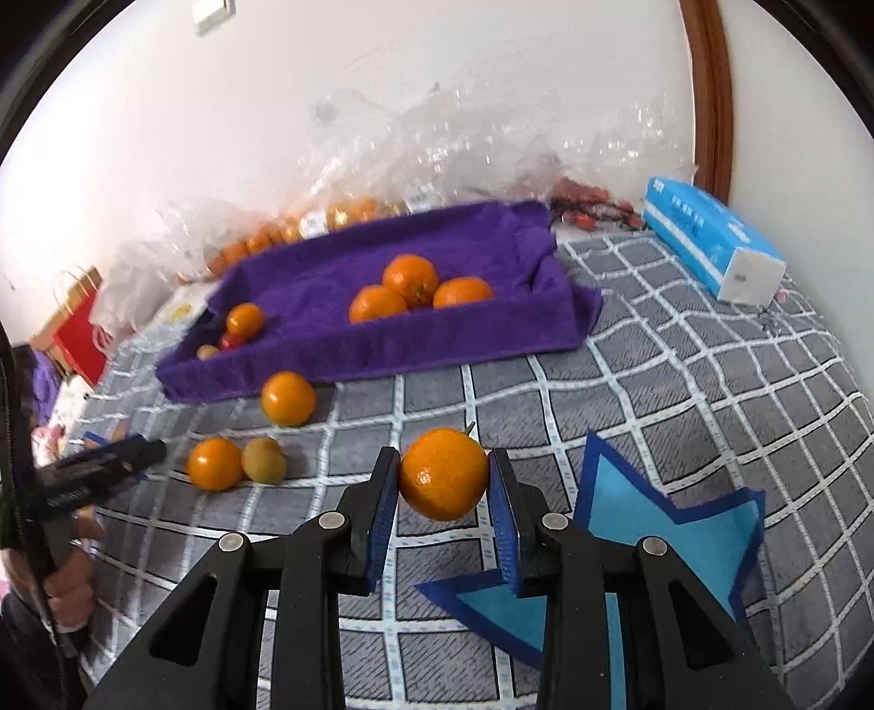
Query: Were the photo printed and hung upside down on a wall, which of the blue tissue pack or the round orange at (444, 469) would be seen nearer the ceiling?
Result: The round orange.
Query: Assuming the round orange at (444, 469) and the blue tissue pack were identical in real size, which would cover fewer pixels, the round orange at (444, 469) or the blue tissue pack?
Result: The blue tissue pack.
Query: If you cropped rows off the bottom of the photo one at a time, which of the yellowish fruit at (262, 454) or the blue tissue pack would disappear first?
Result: The yellowish fruit.
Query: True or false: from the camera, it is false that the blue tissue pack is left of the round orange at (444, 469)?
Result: True.
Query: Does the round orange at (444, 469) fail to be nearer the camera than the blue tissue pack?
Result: No.
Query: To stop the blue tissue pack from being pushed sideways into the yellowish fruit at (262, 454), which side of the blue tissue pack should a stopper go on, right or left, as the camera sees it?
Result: Left.
